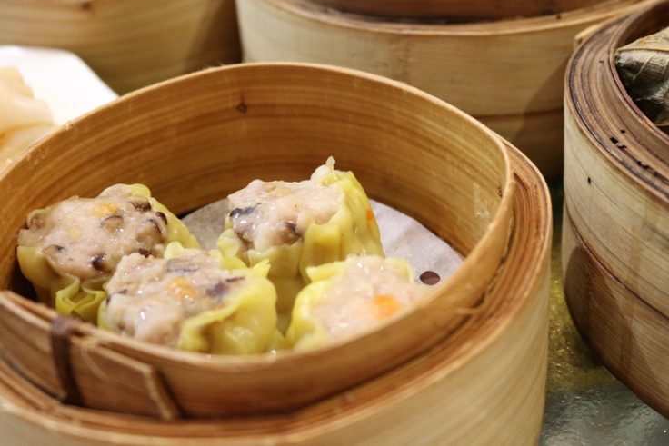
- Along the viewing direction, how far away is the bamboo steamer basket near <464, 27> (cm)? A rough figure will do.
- 41 cm or so.
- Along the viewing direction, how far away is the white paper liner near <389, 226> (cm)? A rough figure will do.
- 38 cm or so.
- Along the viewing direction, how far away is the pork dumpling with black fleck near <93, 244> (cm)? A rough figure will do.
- 33 cm or so.
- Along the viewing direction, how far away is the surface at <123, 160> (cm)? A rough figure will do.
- 37 cm or so.
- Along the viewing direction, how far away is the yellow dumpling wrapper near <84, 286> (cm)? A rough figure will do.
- 33 cm or so.
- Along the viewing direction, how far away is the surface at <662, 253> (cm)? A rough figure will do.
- 32 cm or so.
